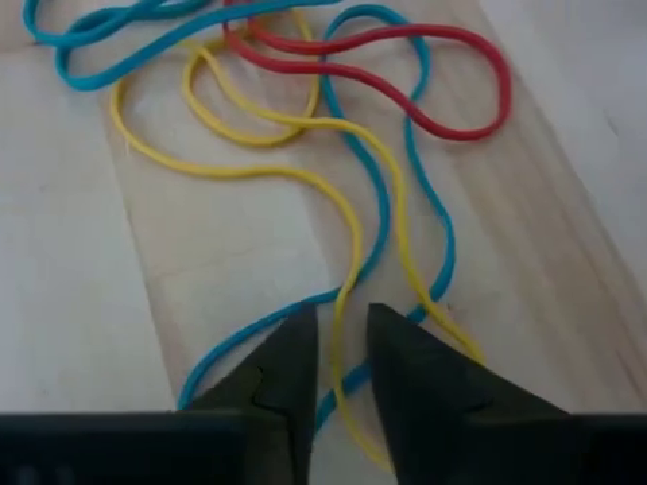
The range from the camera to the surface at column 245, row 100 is 12.0 cm.
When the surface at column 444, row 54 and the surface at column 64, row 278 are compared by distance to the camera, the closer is the surface at column 64, row 278.
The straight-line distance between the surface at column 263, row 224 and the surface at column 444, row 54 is 7.5 cm.
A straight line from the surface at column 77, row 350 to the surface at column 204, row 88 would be 7.6 cm long.
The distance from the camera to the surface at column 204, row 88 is 12.1 cm.
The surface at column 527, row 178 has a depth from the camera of 12.3 cm.
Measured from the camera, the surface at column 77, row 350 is 10.0 cm away.
